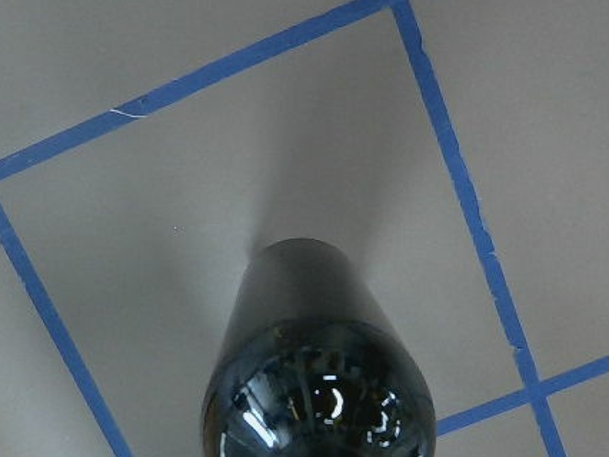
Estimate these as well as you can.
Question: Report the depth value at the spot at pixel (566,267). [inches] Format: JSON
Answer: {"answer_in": 15.0}

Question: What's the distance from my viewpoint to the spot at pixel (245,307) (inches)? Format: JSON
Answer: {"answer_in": 9.9}

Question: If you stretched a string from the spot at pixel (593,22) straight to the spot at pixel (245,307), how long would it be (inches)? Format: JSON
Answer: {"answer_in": 9.5}

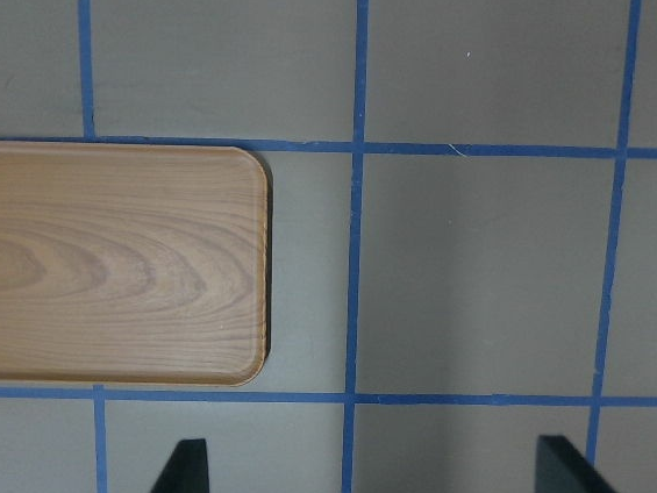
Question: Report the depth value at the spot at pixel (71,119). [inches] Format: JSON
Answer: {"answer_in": 19.2}

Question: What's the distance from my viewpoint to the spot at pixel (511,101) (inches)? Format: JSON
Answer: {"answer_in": 19.4}

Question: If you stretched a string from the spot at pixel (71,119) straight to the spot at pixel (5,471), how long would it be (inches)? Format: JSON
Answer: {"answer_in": 13.8}

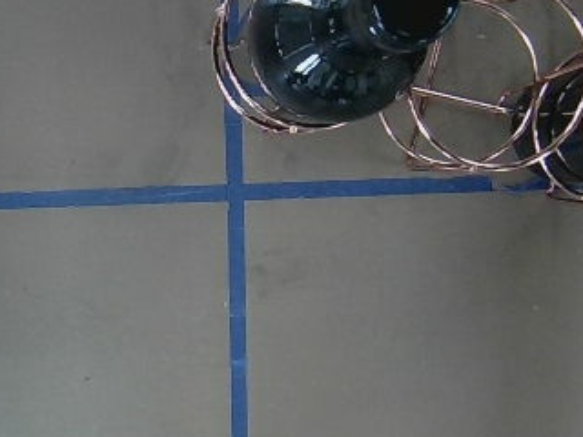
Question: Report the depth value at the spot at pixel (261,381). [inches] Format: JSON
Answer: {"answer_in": 20.2}

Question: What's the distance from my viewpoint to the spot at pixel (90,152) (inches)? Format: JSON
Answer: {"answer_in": 19.2}

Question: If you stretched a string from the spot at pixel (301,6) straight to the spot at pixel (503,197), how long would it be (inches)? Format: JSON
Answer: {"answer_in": 9.4}

